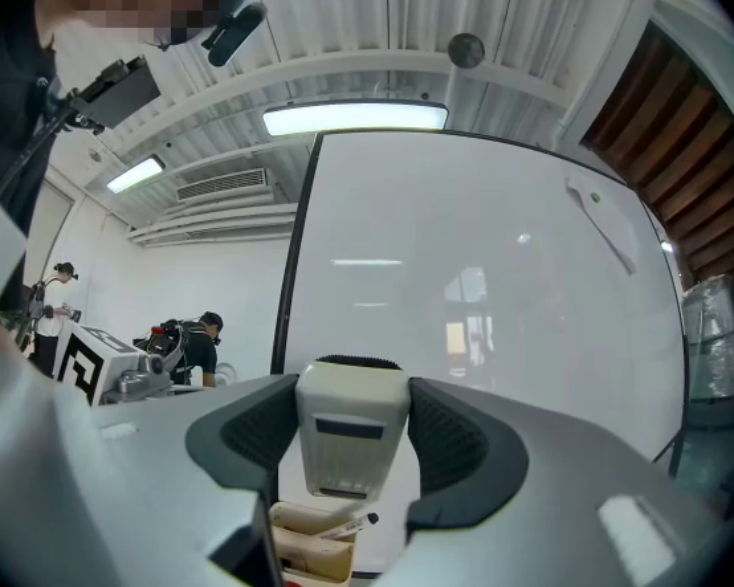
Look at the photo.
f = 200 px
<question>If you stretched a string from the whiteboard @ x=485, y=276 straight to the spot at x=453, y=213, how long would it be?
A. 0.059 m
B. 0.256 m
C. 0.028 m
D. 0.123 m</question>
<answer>D.</answer>
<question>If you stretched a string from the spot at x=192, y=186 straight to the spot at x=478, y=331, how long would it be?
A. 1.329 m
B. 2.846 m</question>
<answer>B.</answer>
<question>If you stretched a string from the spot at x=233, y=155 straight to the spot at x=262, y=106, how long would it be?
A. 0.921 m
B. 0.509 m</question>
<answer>B.</answer>
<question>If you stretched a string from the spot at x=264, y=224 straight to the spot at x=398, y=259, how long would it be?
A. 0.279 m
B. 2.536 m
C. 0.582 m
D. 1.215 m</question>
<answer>B.</answer>
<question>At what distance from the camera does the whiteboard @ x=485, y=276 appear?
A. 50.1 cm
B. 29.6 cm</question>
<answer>B.</answer>
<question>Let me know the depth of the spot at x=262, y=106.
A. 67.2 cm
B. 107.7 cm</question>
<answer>B.</answer>
